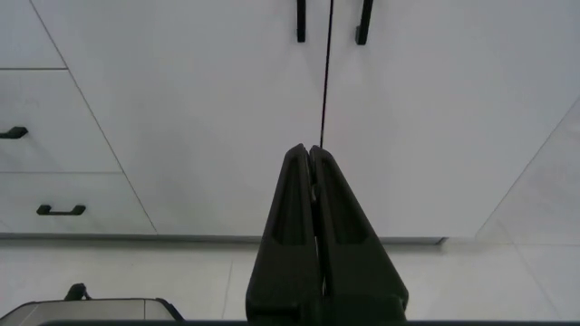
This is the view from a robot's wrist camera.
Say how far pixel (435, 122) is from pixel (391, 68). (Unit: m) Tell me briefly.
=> Straight line: 0.124 m.
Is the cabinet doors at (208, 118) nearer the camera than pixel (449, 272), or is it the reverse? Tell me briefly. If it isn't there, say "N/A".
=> The cabinet doors at (208, 118) sits closer.
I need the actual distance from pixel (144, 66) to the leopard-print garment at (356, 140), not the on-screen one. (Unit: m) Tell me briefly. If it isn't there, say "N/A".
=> N/A
